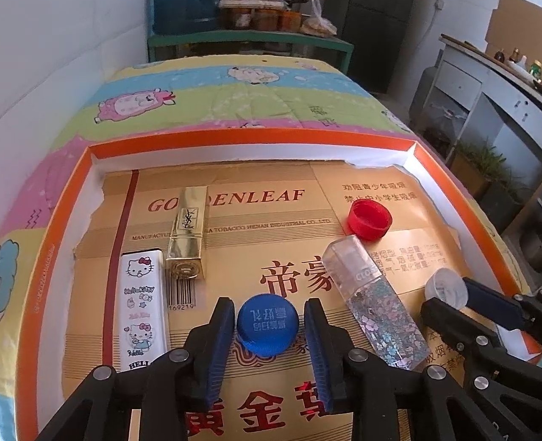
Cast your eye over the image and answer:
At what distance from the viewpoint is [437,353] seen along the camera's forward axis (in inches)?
4.67

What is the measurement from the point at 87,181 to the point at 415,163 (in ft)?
0.95

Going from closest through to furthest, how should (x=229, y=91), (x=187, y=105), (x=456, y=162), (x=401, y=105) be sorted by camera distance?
(x=187, y=105)
(x=229, y=91)
(x=456, y=162)
(x=401, y=105)

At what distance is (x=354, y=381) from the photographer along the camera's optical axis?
67 millimetres

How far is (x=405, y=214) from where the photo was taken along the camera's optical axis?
19.2 centimetres

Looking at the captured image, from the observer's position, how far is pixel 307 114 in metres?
0.30

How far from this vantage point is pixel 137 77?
388 mm

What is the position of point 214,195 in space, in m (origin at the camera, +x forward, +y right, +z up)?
(0.182, -0.040, 0.018)

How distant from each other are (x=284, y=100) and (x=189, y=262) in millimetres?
280

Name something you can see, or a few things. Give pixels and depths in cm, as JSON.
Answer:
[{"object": "white cartoon-cat case", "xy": [140, 307], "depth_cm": 10.9}, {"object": "cartoon-print bedspread", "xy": [208, 104], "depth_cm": 29.8}, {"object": "blue bottle cap", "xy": [268, 331], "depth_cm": 10.9}]

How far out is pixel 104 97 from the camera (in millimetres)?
325

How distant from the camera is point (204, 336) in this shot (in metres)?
0.09

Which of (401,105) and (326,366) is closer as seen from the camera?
(326,366)

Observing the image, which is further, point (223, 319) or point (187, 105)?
point (187, 105)

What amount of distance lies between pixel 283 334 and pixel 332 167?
0.513 feet

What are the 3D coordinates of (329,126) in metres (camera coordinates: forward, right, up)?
(0.288, 0.068, 0.111)

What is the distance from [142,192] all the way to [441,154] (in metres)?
1.51

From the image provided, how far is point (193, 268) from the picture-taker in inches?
5.01
